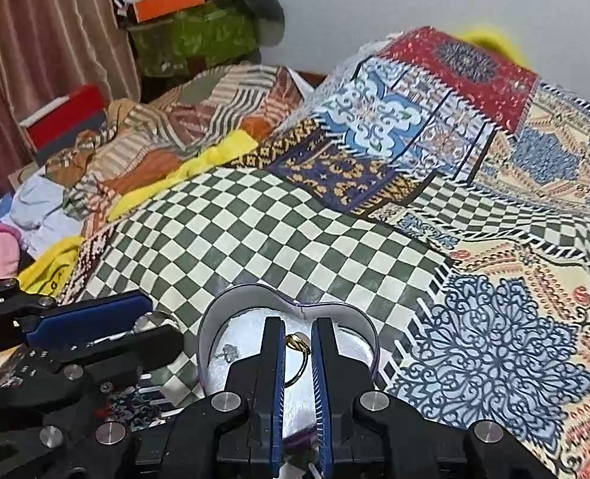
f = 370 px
- am i right that the surface at x=188, y=248 is further from camera than the surface at x=119, y=27
= Nope
- Please report the distance between the lens and the surface at x=366, y=288. (Unit: cm) Digits only.
= 23.5
- the surface at x=57, y=50 or the surface at x=139, y=343 nearer to camera
= surface at x=139, y=343
